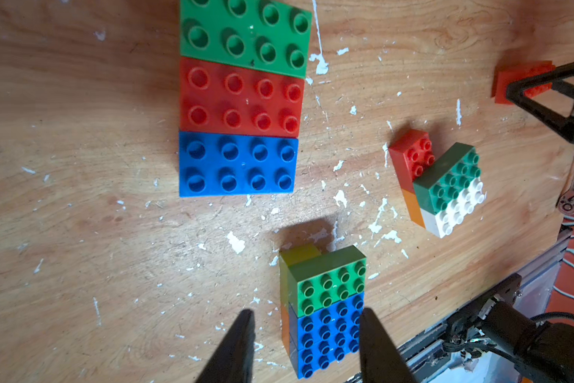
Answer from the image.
[request] Suppose someone nudged the blue brick at (225, 163) closer to the gripper. In the camera's view, would it shift right or left?
[reply] right
[request] Which direction, left or right, in the camera's frame, would you tell someone to slide the gripper so it sits level with the blue brick at (225, 163) side to side?
[reply] left
[request] Does the lime brick at (323, 280) miss out on being the less distant of it and the dark green lego brick at (245, 30) from the lens?
[reply] yes
